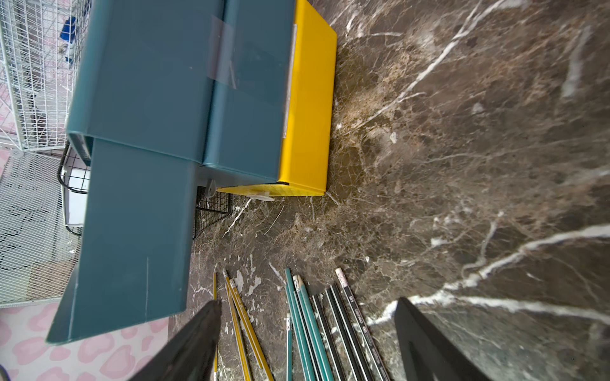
Measured along the approach axis, the fingertips are short of the drawer located at x=148, y=83 by 4 inches.
To line up with the drawer located at x=148, y=83, the gripper must shift left.
The gripper, to aim squarely at the drawer located at x=148, y=83, must move in the image up.
